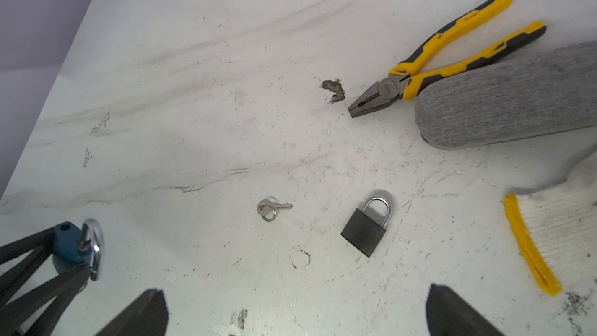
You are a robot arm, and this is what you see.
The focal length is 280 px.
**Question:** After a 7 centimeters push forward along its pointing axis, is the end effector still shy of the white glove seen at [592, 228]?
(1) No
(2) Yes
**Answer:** 2

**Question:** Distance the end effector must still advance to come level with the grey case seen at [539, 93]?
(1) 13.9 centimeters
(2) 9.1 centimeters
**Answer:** 1

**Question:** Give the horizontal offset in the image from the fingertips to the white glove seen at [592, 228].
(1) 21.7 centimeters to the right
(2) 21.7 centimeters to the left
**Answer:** 1

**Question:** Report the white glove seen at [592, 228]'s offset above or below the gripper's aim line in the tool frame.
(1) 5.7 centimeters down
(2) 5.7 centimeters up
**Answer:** 1

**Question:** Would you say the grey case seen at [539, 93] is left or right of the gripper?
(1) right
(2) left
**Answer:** 1

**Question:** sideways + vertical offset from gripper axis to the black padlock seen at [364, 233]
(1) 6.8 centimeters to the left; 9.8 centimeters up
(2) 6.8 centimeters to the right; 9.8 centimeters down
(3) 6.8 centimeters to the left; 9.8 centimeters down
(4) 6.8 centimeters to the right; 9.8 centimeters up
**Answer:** 2

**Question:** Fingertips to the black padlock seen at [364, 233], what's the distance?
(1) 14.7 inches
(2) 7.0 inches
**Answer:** 2

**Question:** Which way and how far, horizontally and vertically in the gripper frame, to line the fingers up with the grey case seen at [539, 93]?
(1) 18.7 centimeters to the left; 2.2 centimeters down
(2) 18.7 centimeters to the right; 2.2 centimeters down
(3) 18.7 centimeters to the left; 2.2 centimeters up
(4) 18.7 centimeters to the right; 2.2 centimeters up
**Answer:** 4

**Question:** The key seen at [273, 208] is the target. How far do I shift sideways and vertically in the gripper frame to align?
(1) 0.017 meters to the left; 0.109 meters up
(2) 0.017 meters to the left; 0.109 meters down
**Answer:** 2

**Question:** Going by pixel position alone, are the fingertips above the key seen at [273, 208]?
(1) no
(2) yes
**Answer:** 1

